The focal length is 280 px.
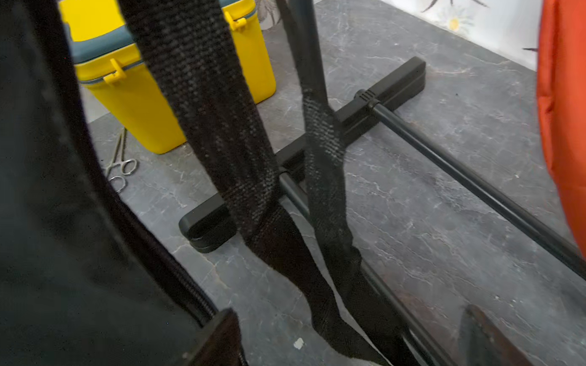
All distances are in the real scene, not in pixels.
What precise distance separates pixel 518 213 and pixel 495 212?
0.029 meters

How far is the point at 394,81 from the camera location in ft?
1.266

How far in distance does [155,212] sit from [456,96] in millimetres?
454

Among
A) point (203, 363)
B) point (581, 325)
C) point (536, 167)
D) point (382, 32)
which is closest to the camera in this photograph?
point (203, 363)

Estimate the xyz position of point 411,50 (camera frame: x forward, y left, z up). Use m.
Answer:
(0.481, -0.219, 0.228)

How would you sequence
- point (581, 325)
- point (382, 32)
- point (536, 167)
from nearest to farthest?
point (581, 325), point (536, 167), point (382, 32)

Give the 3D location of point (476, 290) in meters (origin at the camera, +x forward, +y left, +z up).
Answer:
(0.263, -0.185, -0.101)

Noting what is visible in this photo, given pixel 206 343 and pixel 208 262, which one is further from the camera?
pixel 208 262

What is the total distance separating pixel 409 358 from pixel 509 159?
0.268 m

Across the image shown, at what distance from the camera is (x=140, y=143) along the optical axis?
474 mm

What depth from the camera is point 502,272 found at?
0.870ft

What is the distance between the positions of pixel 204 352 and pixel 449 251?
0.931 feet

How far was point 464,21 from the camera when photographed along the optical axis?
1.563ft

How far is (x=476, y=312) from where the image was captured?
8.2 cm

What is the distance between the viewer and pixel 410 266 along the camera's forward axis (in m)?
0.290

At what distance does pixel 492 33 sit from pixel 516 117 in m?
0.189

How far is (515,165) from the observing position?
0.324m

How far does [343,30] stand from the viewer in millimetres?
550

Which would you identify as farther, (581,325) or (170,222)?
(170,222)

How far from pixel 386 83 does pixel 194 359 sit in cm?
39.0

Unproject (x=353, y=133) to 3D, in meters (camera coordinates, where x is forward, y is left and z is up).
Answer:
(0.382, -0.086, 0.064)

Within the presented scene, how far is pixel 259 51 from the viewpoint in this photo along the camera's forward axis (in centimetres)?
41.0

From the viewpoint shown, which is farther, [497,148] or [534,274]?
[497,148]
